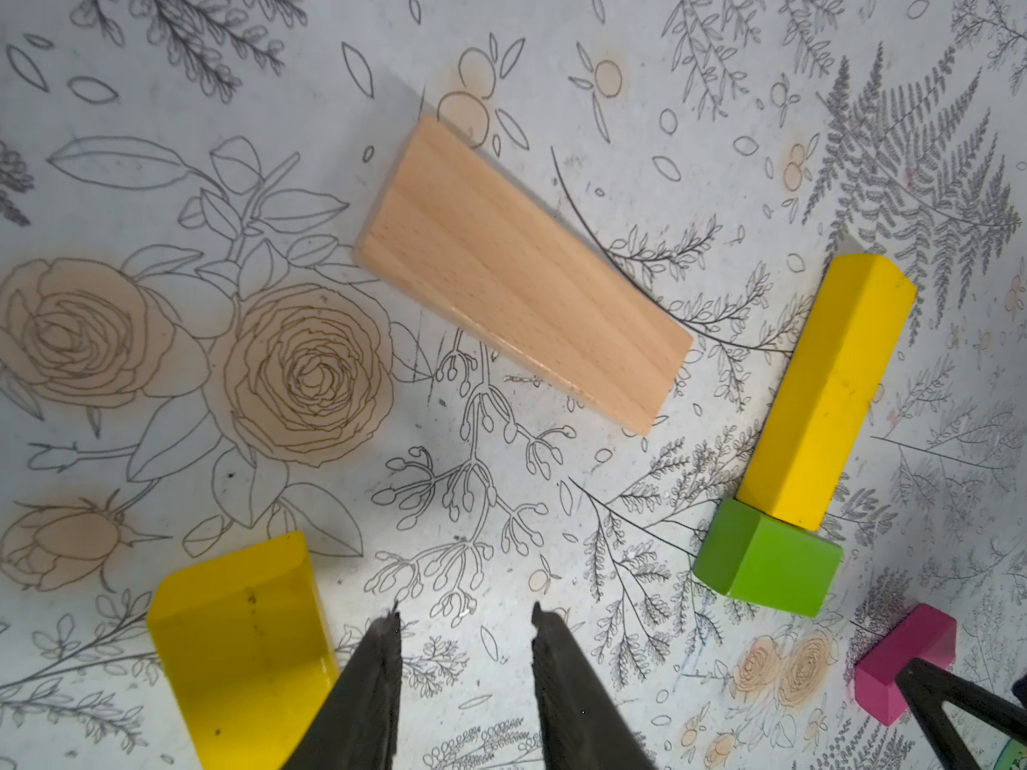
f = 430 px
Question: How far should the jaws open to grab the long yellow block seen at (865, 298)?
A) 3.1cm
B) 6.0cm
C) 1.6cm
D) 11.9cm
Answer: A) 3.1cm

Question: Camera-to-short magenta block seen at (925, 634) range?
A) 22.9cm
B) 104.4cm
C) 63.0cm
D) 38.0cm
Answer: A) 22.9cm

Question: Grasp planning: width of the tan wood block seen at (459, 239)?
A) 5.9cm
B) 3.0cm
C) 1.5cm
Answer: B) 3.0cm

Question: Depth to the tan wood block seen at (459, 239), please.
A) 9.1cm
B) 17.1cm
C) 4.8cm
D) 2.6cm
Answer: A) 9.1cm

